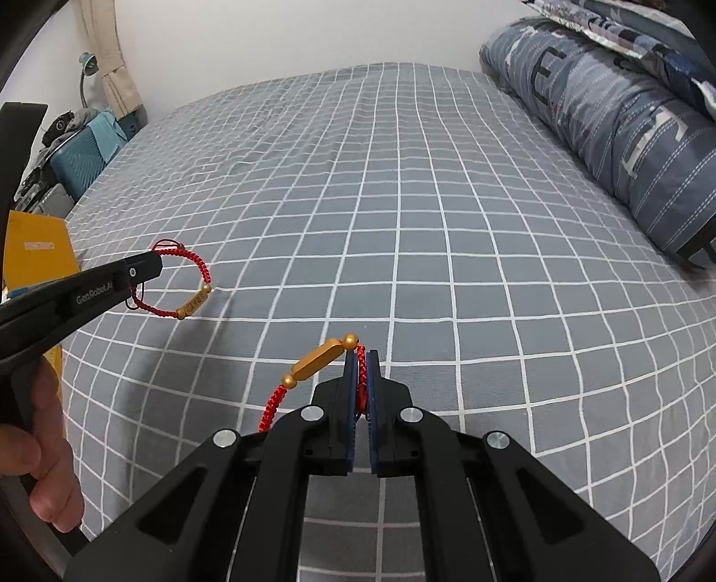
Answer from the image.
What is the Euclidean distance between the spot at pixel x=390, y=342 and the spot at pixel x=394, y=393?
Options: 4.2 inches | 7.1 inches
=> 4.2 inches
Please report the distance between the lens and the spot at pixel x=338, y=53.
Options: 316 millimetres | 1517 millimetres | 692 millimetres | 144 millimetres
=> 692 millimetres
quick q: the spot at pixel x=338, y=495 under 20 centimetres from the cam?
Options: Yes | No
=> Yes
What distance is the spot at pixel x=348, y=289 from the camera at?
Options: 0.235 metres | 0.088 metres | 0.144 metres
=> 0.235 metres
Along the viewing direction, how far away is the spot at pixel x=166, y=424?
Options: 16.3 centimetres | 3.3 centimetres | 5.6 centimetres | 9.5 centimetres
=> 16.3 centimetres
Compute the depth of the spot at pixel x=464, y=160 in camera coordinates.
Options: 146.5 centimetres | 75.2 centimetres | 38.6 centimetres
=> 38.6 centimetres
